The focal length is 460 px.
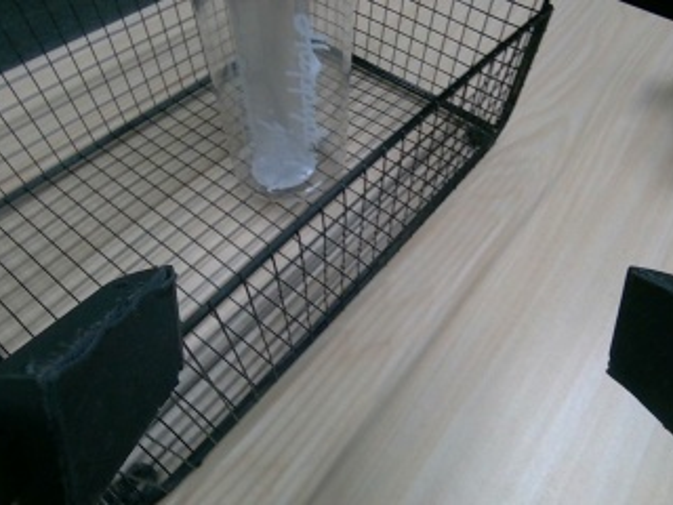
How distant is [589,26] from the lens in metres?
0.423

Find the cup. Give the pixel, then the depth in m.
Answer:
(272, 95), 0.218 m

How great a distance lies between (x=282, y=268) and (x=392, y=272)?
6.5 cm

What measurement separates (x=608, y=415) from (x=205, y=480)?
0.657ft

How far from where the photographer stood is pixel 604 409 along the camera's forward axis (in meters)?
0.227

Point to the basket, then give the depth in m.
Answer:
[415, 179], 0.311 m

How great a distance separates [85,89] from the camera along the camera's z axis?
1.176 feet

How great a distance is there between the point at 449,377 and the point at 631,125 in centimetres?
26.4

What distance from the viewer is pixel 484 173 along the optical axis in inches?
12.51

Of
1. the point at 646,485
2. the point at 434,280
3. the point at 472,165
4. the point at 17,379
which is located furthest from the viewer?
the point at 472,165

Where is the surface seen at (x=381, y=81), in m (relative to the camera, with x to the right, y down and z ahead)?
(0.037, -0.140, 0.370)

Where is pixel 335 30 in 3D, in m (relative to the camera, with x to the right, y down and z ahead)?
(0.000, -0.099, 0.203)

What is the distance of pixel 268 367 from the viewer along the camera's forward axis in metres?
0.238

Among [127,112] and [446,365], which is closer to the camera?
[446,365]

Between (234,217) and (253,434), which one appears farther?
(234,217)

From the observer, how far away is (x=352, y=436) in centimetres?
22.1

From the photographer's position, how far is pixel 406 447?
0.218 metres

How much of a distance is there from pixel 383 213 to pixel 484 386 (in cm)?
12.1

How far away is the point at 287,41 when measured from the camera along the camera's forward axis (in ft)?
0.642
